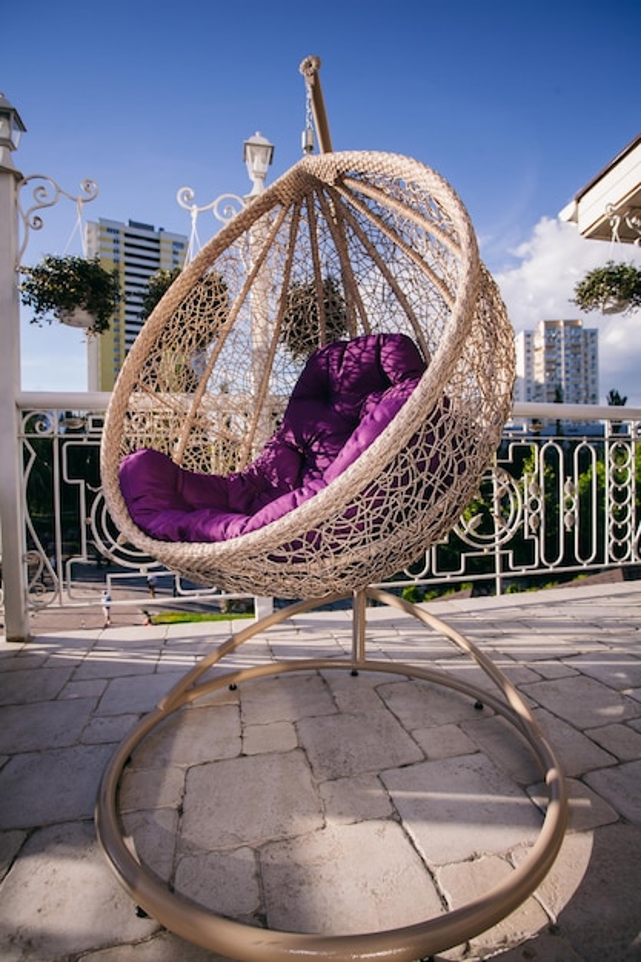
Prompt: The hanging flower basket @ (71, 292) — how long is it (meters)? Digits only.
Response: 0.41

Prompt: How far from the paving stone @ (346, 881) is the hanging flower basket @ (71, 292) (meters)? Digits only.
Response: 2.33

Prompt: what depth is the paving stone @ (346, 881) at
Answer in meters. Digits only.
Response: 1.14

